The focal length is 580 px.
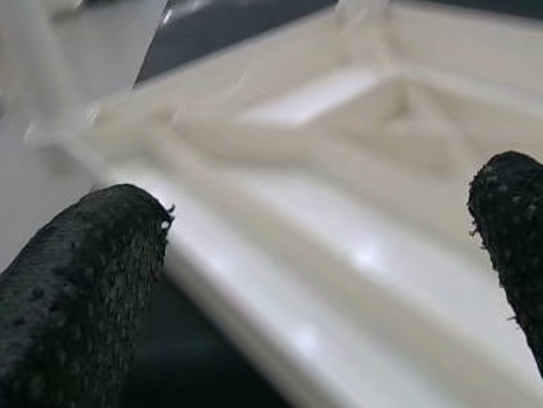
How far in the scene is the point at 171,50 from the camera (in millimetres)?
647

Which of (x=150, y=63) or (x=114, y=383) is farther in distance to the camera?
(x=150, y=63)

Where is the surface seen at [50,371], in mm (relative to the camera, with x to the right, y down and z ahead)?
(-23, 18, 64)

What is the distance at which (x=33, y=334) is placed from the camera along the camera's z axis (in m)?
0.06

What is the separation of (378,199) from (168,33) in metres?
0.45

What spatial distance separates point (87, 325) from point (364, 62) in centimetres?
48.2

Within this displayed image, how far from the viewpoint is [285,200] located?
1.241ft

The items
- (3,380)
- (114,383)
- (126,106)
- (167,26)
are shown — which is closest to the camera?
(3,380)

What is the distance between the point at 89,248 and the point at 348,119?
1.118 feet

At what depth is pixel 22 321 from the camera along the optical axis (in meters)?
0.07

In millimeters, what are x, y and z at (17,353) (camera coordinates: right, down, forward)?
(-26, 15, 61)

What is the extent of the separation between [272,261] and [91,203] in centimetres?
25.4

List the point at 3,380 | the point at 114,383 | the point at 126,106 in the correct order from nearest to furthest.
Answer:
1. the point at 3,380
2. the point at 114,383
3. the point at 126,106

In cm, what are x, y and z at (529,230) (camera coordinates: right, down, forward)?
(3.7, 0.4, 8.4)

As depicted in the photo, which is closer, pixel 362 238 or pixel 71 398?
pixel 71 398

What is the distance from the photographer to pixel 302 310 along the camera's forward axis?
30.4cm

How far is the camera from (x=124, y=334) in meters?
0.09

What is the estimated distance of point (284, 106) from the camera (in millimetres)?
476

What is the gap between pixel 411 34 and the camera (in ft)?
1.70

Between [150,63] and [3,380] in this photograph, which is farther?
[150,63]

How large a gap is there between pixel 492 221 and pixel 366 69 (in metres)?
0.43

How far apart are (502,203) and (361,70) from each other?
1.422 feet

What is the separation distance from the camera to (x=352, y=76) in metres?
0.50
